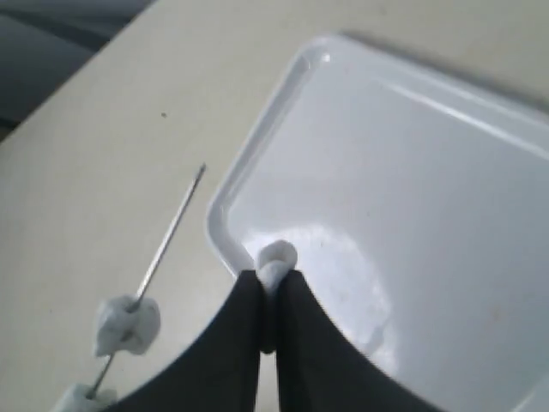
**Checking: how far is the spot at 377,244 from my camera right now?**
25.5cm

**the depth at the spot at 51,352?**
52.4cm

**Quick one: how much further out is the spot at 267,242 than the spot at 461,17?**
6.3cm

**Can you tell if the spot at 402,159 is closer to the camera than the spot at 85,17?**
Yes

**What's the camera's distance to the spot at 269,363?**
29.3cm

